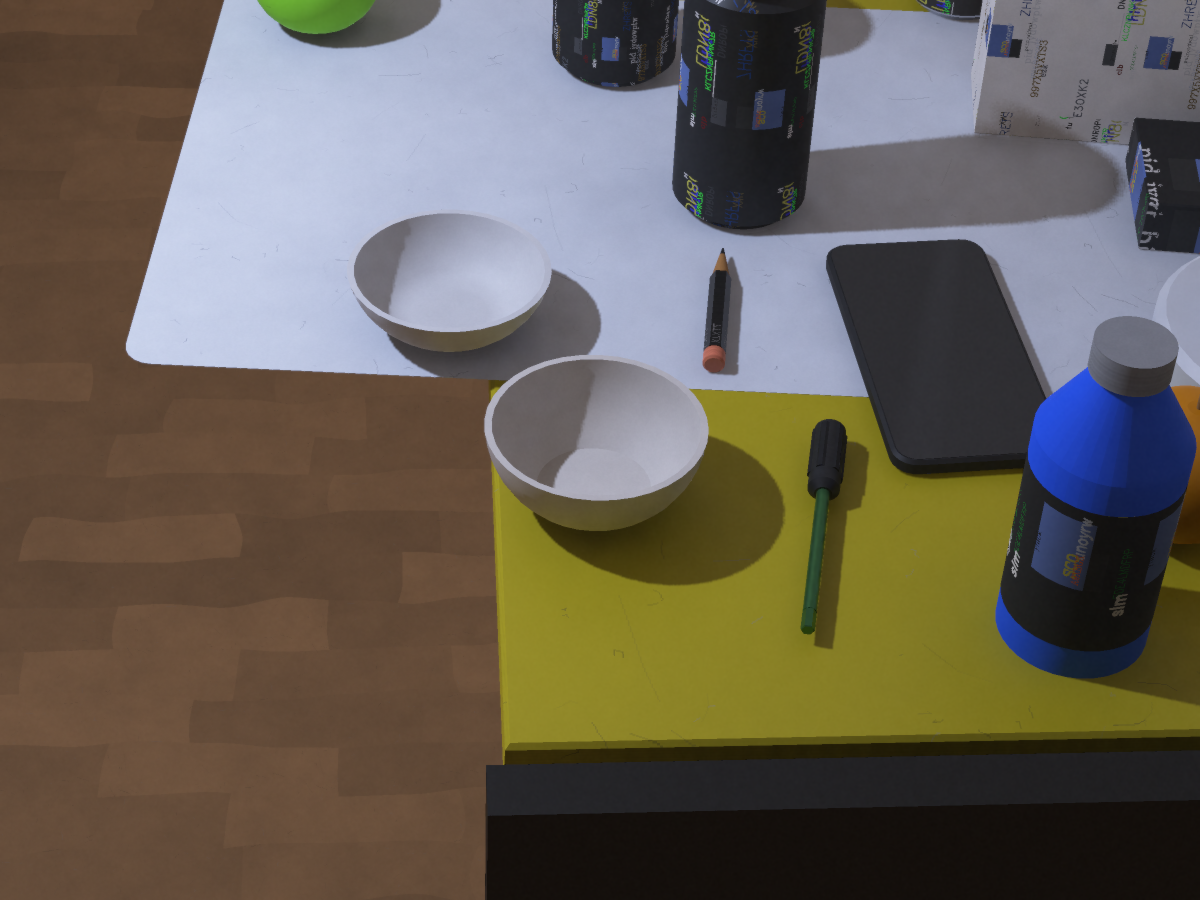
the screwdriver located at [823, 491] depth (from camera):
986 mm.
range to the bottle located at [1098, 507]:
869 mm.
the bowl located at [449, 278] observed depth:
1095 mm.
